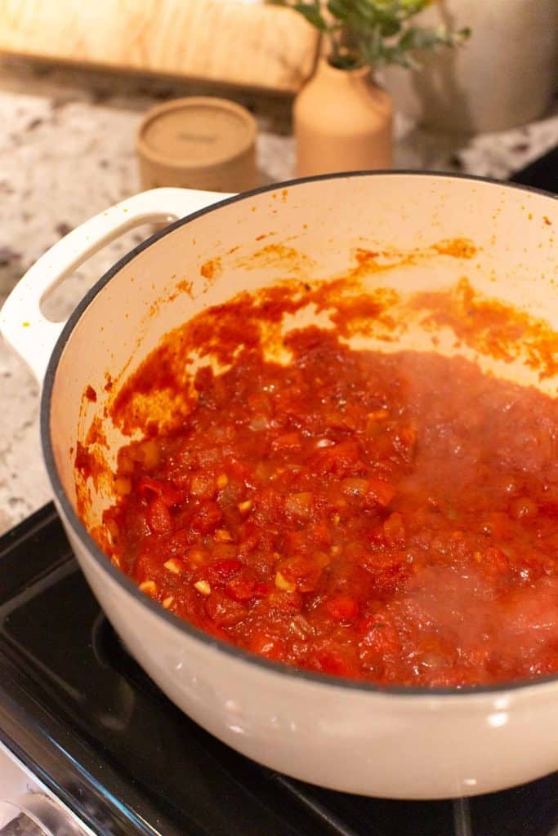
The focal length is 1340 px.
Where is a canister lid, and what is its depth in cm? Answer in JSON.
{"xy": [197, 133], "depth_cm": 110.4}
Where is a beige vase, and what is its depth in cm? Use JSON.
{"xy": [342, 122], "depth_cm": 107.8}
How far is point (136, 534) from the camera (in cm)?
87.5
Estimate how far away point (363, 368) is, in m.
0.988
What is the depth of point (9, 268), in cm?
111.0
